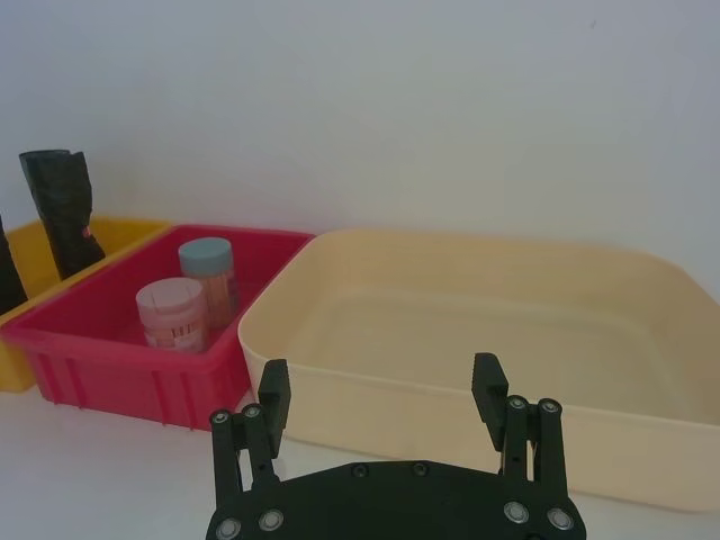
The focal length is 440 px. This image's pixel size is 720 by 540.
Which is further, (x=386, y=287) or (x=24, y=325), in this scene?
(x=386, y=287)

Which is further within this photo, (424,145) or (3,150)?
(3,150)

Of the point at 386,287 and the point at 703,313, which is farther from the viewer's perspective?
the point at 386,287

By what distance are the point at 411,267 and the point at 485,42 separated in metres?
0.232

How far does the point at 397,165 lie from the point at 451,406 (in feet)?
0.938

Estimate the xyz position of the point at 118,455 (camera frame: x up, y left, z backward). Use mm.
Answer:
(-136, 178, -321)

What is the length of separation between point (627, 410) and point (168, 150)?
56.1cm

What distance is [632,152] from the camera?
40.2 cm

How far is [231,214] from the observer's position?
561 millimetres

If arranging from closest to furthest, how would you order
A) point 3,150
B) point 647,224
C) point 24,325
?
point 24,325
point 647,224
point 3,150

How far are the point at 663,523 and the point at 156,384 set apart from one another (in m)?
0.351

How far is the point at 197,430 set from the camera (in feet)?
1.122

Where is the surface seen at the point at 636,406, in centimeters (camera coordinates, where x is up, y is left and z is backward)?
(-11.3, -22.7, -36.3)

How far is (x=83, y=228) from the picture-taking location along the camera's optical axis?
46.0 cm

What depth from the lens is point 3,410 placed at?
35.3cm

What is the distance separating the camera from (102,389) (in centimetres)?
33.9

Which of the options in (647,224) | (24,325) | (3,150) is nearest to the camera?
(24,325)

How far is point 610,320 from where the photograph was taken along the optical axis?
44.9cm

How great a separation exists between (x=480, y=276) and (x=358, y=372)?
0.175 meters

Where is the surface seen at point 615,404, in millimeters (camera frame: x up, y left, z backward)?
(-112, -211, -365)

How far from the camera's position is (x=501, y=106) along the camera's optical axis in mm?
417

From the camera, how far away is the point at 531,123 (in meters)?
0.415

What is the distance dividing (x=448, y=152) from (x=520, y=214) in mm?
98
